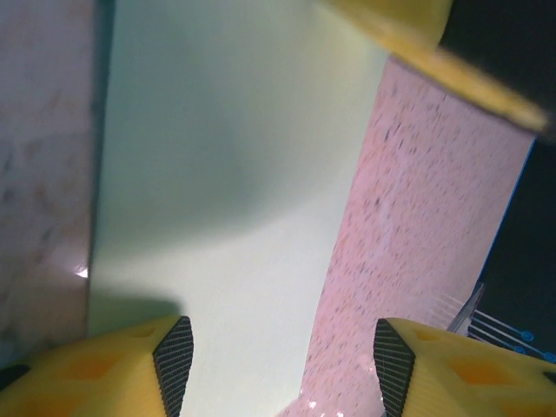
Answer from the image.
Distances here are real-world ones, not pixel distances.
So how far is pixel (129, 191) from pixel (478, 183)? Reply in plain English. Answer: In the real scene, pixel (129, 191) and pixel (478, 183) are separated by 12.0 inches, point to point.
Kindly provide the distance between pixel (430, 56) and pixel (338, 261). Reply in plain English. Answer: Taking depth into account, pixel (430, 56) and pixel (338, 261) are 3.9 inches apart.
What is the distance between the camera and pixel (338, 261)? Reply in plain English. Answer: From where the picture was taken, pixel (338, 261) is about 5.9 inches away.
